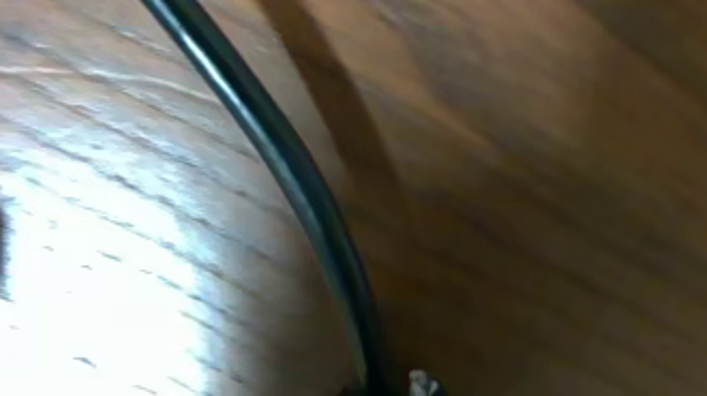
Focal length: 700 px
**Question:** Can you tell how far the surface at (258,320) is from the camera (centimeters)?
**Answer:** 9.6 centimetres.

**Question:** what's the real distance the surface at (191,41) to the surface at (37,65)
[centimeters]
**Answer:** 2.3 centimetres.

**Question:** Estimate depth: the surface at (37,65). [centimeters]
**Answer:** 8.9 centimetres.

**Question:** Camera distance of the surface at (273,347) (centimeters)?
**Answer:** 9.7 centimetres.

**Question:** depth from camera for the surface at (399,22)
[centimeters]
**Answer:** 8.9 centimetres.

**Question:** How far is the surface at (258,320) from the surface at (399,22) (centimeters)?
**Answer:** 4.4 centimetres.

